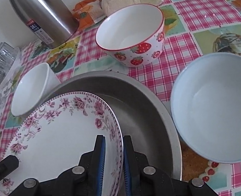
**Question:** Which of these is closer to the viewer: the steel basin at (147, 112) or the pink-flowered plate at (67, 138)?
**Answer:** The steel basin is nearer.

**Question:** Which of these is closer to the viewer: the orange packet at (89, 11) or the pale blue bowl at (224, 107)?
**Answer:** The pale blue bowl is nearer.

**Question:** Which of these is closer to the viewer: the white bowl at (31, 89) or the surface at (126, 67)?
**Answer:** The surface at (126, 67) is nearer.

**Question:** Which of these is closer to the viewer: the steel thermos at (39, 4) or the surface at (104, 79)?
**Answer:** The surface at (104, 79) is nearer.

